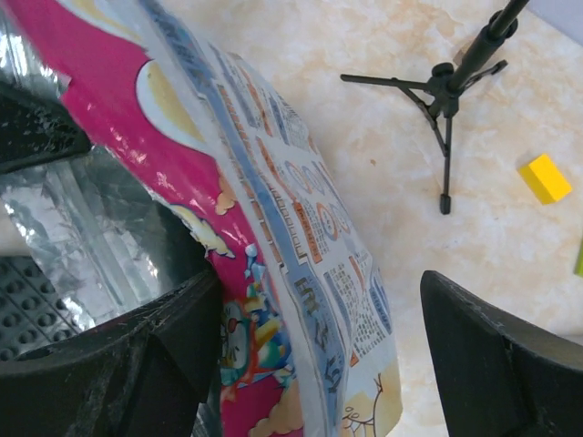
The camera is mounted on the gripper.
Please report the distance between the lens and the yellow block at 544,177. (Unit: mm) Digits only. 424
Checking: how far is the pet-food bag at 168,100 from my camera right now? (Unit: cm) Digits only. 12.9
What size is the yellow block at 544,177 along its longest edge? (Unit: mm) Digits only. 51
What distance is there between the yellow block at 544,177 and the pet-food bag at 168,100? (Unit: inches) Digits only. 16.1
